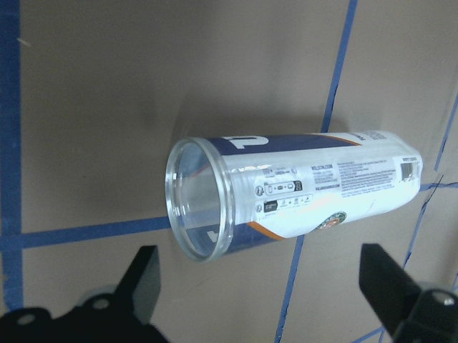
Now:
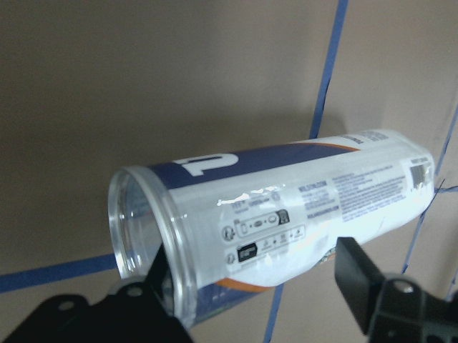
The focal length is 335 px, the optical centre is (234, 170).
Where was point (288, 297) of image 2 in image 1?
[303, 269]
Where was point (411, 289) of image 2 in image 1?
on the gripper
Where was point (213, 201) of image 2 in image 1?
[251, 167]
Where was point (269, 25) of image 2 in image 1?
[289, 43]
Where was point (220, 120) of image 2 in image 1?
[252, 115]
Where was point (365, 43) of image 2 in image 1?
[366, 56]
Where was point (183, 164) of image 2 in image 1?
[230, 140]
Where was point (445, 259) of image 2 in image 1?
[448, 251]
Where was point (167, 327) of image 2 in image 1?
on the gripper
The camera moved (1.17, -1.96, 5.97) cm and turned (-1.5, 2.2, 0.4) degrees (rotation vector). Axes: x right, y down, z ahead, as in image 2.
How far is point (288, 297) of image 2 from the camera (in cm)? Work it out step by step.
Match in image 1: (303, 269)
Lens distortion: small
With the camera's turn undone = (303, 269) rotated by (1.5, -2.2, -0.4) degrees = (290, 258)
Parallax in y = 258 − 297 = -39 px
Pixels from centre = 258 − 170 = 88 px
Depth = (focal length × move down − pixels from centre × move ahead) ÷ parallax = (335 × (-1.96) − 88 × 5.97) ÷ (-39) = (-656.6 − 525.36) ÷ (-39) = -1181.96 ÷ (-39) = 30.3 cm
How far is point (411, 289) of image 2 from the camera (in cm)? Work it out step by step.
Match in image 1: it moves with the camera, so can't triangulate
Estimated depth ≈ 10.2 cm
